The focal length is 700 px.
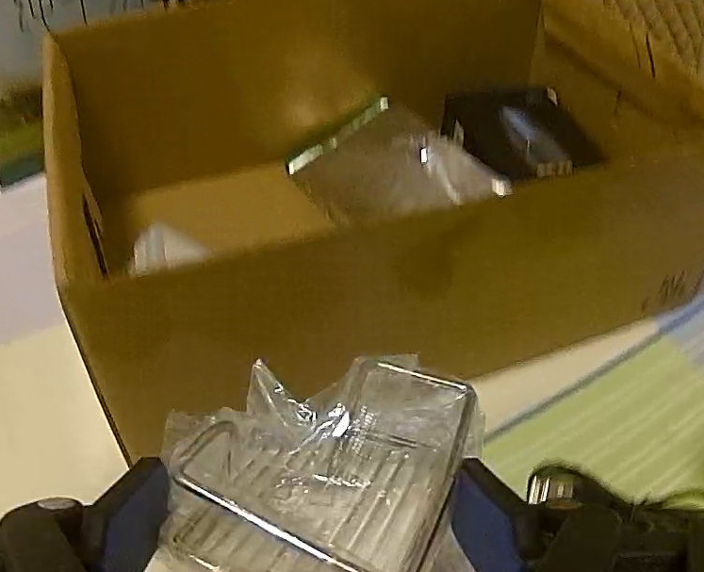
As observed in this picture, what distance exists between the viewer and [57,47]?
345 mm

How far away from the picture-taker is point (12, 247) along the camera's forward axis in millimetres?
413

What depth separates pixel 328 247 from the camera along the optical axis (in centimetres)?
24.4

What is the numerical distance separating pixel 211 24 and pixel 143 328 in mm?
221

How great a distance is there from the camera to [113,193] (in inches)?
17.17

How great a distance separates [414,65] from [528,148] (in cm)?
9.8

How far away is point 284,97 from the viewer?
438 mm

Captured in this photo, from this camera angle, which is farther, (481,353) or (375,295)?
(481,353)

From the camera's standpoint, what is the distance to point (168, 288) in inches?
9.08

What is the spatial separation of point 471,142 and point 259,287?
0.783 ft

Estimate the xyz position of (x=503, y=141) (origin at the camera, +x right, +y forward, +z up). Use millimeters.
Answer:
(95, 427, 90)

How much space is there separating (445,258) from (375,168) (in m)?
0.158

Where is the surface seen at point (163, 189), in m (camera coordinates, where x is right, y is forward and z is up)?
(-0.124, 0.450, 0.064)

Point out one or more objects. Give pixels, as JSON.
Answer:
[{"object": "clear plastic packet", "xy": [319, 490]}]

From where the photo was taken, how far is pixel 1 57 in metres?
0.392

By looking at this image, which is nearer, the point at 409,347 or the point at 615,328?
the point at 409,347

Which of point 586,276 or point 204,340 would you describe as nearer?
point 204,340

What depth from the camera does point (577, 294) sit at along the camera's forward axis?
1.091 feet
